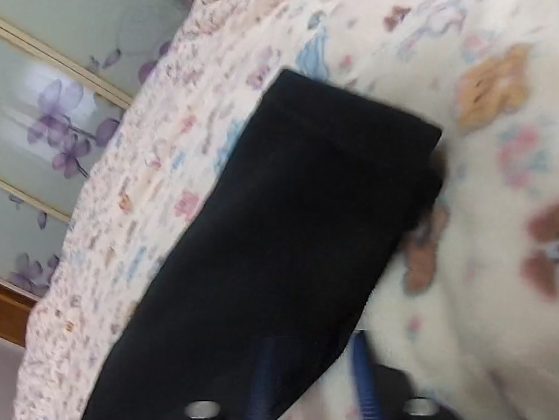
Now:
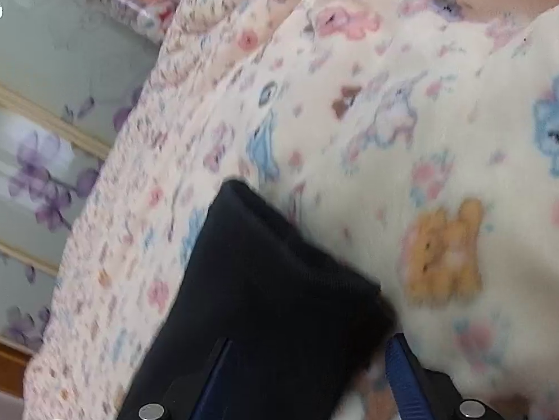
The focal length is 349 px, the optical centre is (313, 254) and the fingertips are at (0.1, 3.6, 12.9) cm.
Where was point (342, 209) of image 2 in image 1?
[397, 88]
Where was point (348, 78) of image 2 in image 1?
[399, 0]
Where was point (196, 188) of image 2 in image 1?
[236, 103]
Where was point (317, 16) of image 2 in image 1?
out of view
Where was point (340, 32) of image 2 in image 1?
out of view
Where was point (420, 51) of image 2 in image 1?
out of view
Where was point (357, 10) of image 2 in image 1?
out of view
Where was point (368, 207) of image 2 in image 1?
[422, 81]
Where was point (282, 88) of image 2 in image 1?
[335, 9]
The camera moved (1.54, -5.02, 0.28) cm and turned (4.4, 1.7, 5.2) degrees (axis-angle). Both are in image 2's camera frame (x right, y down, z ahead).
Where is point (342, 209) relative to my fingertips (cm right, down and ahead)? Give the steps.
Same point in image 1: (397, 88)
Lens distortion: too large to triangulate
Depth by eye ~ 15.6 cm
Right of the camera = (x - centre x) * depth / focal length = (342 - 313) * 15.6 / 349 = 1.3 cm
Down from the camera = (y - centre y) * depth / focal length = (209 - 254) * 15.6 / 349 = -2.0 cm
From the fingertips = (right, down, depth) - fingertips = (1.3, -2.0, 15.6) - (0.1, 3.6, 12.9) = (1.2, -5.6, 2.7) cm
Is that point where the fingertips would close? no
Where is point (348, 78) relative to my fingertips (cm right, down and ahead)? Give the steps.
Same point in image 1: (399, 0)
Lens distortion: too large to triangulate
Depth by eye ~ 18.2 cm
Right of the camera ~ 2.0 cm
Down from the camera ~ -10.2 cm
From the fingertips = (right, down, depth) - fingertips = (2.0, -10.2, 18.2) - (0.1, 3.6, 12.9) = (1.9, -13.8, 5.3) cm
Is that point where the fingertips would close? no
